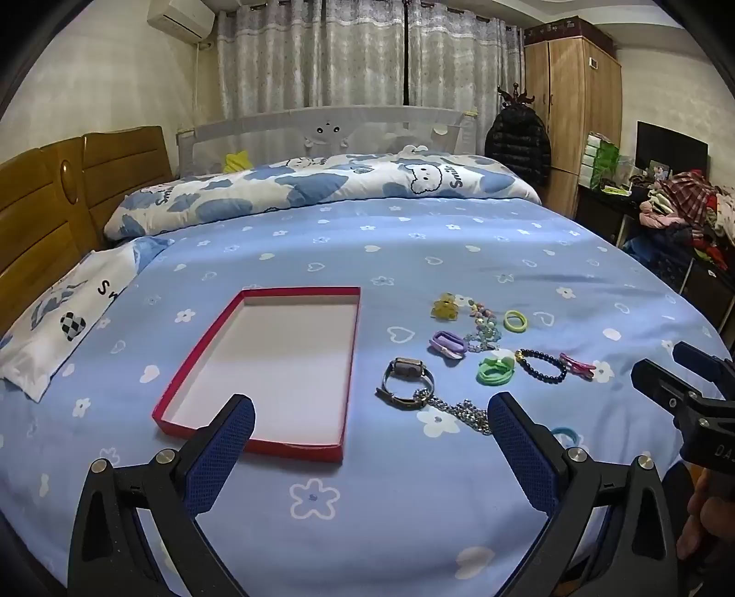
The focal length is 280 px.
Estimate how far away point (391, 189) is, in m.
1.05
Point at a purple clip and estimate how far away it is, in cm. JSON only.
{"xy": [445, 343], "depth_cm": 35.2}
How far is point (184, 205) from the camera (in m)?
0.87
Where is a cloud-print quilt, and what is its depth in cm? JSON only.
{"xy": [412, 172], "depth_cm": 106.8}
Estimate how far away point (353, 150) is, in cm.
149.1
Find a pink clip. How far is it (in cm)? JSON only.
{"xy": [583, 369], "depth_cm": 29.2}
